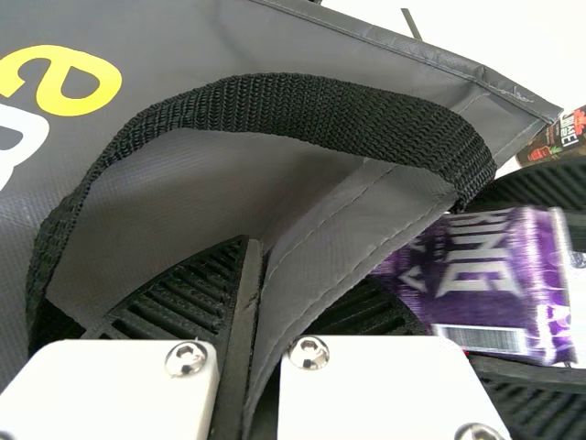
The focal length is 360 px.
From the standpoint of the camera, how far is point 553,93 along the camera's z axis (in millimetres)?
666

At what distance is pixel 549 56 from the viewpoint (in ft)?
2.182

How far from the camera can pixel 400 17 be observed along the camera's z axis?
53.6 cm

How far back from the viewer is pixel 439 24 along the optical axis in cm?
57.3

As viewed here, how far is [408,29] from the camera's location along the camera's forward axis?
53.8 centimetres

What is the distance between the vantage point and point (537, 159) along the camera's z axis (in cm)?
53.8

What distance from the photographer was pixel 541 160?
533 millimetres

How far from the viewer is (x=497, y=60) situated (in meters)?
0.615
